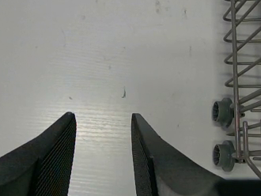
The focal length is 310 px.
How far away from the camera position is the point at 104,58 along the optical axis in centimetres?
41.4

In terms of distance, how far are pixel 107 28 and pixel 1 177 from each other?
371 mm

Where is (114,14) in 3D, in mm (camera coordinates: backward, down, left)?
(-430, -118, 22)

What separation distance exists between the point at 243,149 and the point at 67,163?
8.70 inches

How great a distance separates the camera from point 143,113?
0.400 meters

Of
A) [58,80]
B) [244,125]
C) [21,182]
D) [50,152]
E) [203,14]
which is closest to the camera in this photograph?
[21,182]

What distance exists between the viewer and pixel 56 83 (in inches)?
15.90

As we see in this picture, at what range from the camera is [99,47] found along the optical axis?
16.44 inches

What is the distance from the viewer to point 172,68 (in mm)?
415

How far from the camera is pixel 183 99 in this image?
0.406 meters

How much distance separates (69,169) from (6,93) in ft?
0.969

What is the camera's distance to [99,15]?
429 millimetres

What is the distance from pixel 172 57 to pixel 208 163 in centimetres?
14.4

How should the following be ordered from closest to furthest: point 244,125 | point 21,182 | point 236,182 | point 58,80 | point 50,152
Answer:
point 236,182 → point 21,182 → point 50,152 → point 244,125 → point 58,80

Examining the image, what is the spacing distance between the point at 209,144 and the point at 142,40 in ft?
0.532

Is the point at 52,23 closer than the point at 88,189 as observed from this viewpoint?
No

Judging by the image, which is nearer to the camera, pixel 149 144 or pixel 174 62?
pixel 149 144

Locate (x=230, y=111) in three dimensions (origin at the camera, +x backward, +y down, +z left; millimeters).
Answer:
(-371, 16, -117)

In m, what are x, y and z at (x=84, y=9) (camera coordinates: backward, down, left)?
(-0.430, -0.126, 0.064)

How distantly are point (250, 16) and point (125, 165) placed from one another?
0.267 metres

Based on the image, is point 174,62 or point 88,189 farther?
point 174,62

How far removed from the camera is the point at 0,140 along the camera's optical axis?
384 millimetres

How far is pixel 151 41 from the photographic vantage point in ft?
1.387
